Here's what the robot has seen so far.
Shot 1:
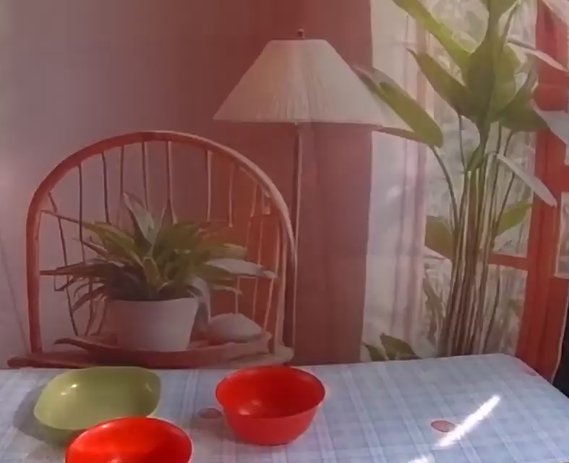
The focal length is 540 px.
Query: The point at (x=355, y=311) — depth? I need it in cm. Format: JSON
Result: {"value_cm": 86.4}
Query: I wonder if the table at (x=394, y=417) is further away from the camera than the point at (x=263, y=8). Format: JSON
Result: {"value": false}
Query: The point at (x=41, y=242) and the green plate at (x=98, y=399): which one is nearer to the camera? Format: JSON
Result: {"value": "green plate at (x=98, y=399)"}
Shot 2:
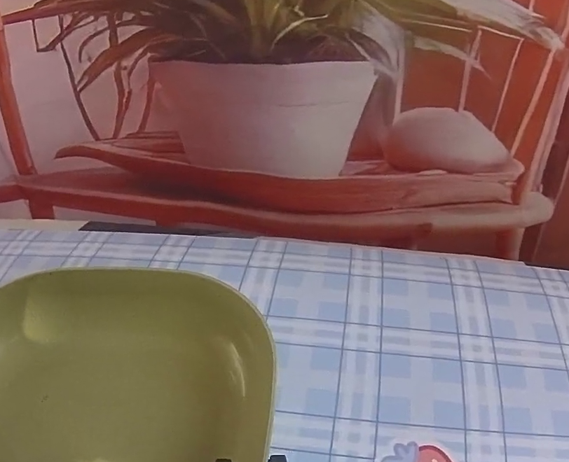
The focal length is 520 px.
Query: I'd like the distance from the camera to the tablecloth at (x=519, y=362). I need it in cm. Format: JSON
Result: {"value_cm": 21.3}
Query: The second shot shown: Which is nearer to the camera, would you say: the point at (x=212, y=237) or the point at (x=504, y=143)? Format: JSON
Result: {"value": "point at (x=212, y=237)"}
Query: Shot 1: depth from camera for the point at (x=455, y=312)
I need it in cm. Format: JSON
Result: {"value_cm": 87.7}
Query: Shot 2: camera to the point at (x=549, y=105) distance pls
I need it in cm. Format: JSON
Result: {"value_cm": 32.2}
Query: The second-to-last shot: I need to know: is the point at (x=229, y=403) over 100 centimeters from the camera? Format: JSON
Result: {"value": false}
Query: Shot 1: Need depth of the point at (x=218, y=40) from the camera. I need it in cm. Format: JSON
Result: {"value_cm": 74.0}
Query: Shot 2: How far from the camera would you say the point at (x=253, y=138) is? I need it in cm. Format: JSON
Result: {"value_cm": 35.9}
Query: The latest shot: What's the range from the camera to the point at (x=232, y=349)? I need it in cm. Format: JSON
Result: {"value_cm": 18.4}
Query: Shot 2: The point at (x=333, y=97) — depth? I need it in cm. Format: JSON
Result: {"value_cm": 33.6}
